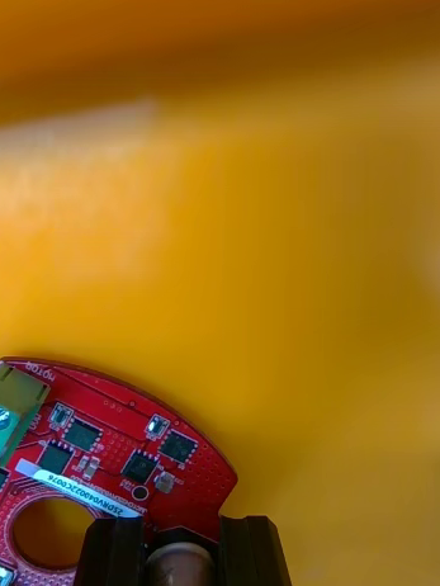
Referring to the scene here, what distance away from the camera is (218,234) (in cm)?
9.1

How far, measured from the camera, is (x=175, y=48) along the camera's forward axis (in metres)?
0.08

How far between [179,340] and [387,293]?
0.133ft

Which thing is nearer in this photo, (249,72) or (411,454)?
(249,72)

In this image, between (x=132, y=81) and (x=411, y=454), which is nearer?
(x=132, y=81)

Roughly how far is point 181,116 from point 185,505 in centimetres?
7.8

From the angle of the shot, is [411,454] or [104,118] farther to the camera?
[411,454]

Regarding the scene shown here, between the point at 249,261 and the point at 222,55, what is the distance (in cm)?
3.5

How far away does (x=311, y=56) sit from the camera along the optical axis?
0.268 feet

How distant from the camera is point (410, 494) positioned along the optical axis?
0.11 m

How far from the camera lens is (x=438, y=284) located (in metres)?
0.10

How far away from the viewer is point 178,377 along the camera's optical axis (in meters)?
0.10

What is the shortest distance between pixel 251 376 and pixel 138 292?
1.13 inches

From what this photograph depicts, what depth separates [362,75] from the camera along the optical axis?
83mm

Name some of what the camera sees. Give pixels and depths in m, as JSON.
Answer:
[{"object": "board", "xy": [84, 461], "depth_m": 0.098}]

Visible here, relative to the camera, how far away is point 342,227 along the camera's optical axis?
9.1cm

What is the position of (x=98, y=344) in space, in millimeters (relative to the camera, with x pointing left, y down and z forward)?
(24, 10, 97)

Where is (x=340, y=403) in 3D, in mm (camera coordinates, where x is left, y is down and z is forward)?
(-25, 23, 105)
